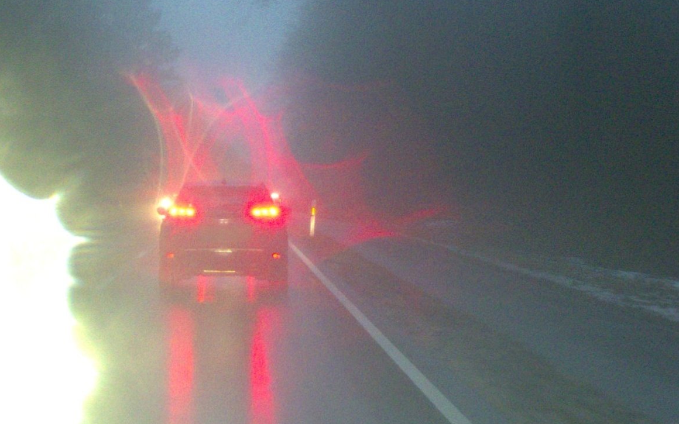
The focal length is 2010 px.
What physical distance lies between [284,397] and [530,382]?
10298 mm

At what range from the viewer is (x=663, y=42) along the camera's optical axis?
4526cm

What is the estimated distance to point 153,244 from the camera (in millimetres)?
25890

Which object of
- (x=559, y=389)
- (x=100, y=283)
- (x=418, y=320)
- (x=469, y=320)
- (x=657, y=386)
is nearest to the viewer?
(x=657, y=386)

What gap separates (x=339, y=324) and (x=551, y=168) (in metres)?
35.2

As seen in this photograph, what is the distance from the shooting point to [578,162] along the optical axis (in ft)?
198

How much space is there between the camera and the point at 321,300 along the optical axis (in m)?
26.0

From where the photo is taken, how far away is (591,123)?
197 feet

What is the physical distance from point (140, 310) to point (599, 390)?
36.0 feet

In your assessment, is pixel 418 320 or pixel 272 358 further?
pixel 272 358

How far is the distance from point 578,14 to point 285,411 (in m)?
37.4

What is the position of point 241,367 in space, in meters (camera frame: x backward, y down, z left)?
(-25.91, 2.00, 1.27)

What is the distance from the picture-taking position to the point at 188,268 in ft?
85.1

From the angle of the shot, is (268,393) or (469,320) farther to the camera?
(268,393)

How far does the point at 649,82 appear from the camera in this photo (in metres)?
44.8

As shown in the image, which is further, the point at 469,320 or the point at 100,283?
the point at 100,283

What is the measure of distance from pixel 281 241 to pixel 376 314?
10.3 ft

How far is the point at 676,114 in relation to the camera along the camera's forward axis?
145ft

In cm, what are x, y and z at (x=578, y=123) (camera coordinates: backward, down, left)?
(-6001, -261, -710)

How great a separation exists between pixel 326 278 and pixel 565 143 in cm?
3515

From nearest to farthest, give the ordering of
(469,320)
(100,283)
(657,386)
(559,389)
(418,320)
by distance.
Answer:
(657,386), (559,389), (418,320), (469,320), (100,283)

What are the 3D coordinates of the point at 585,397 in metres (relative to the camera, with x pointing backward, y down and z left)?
(-15.17, 1.39, -1.84)

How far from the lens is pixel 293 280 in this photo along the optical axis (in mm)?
25974
